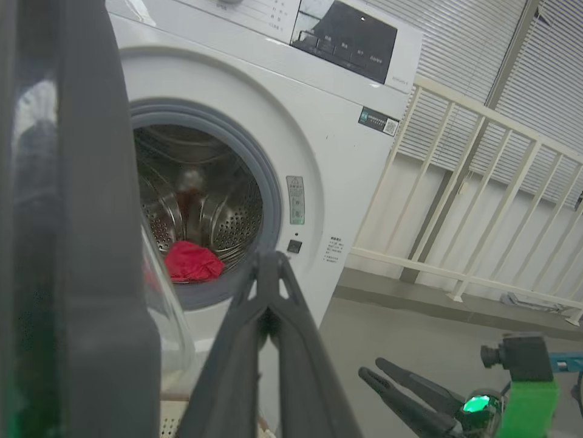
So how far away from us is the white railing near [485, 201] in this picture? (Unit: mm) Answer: approx. 1640 mm
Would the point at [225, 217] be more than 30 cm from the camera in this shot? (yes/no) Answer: yes
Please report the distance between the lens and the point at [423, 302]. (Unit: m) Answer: approx. 1.583 m
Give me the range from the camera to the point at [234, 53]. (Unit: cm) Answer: approx. 37.0 cm
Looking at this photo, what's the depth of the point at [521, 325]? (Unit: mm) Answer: approx. 1700 mm
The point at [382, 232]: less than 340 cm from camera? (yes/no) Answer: yes
